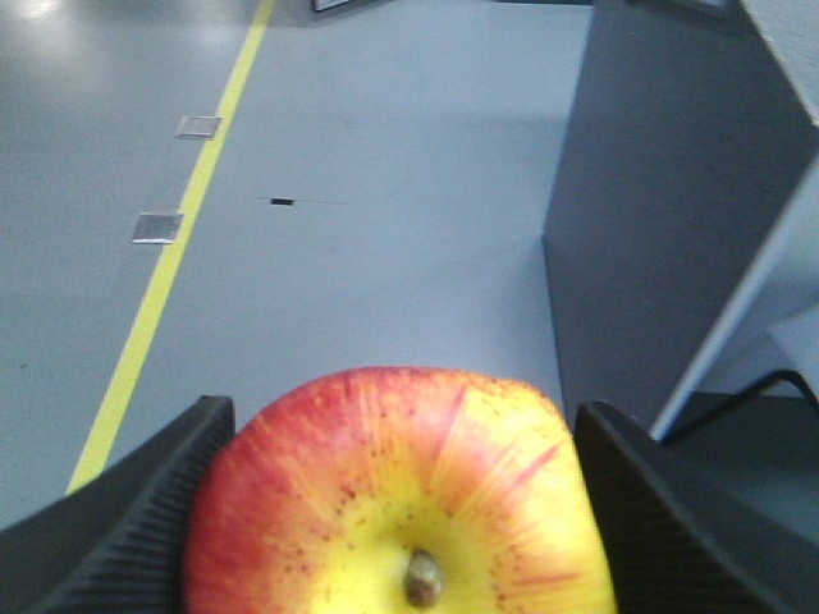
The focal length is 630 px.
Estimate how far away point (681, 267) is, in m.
0.794
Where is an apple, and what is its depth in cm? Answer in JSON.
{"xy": [388, 489], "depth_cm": 10.0}
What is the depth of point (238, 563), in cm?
9.7
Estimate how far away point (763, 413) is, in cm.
138.0
